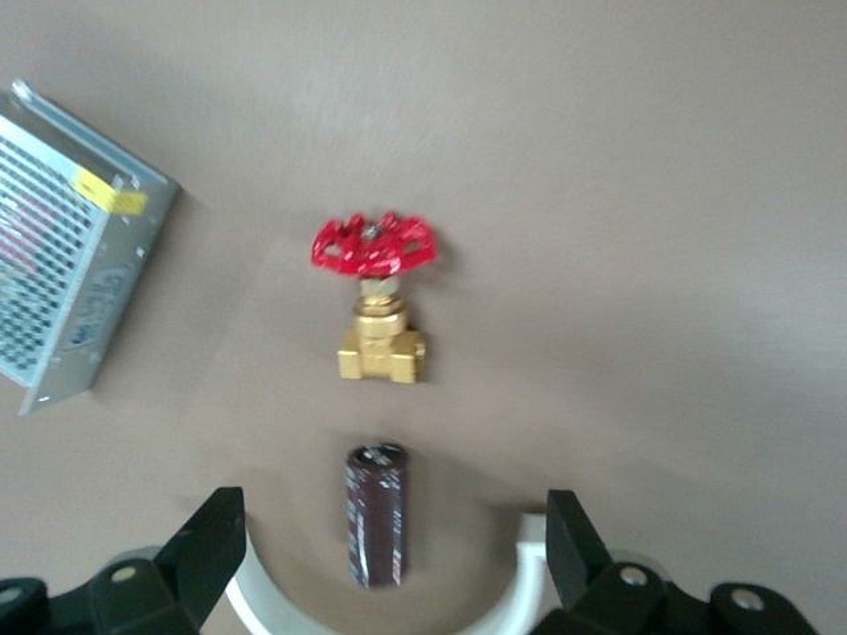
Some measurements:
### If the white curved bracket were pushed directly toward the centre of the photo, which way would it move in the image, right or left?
right

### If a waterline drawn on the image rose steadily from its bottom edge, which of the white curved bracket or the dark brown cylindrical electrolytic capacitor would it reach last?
the dark brown cylindrical electrolytic capacitor

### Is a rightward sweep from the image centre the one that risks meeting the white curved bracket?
no

